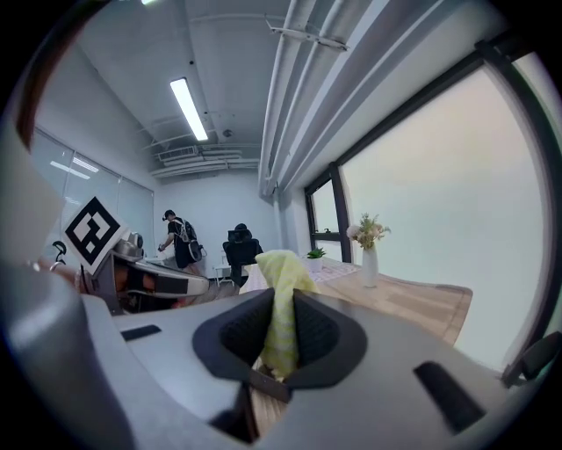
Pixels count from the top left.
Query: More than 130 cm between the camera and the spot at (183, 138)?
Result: yep
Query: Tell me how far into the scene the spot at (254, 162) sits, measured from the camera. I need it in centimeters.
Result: around 302.9 cm
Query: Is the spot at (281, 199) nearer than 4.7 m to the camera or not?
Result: yep
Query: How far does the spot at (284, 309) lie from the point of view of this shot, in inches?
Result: around 3.7 in
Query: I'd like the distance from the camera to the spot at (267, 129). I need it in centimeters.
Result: around 110.2 cm
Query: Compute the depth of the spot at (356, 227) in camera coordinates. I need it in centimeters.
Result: around 55.5 cm
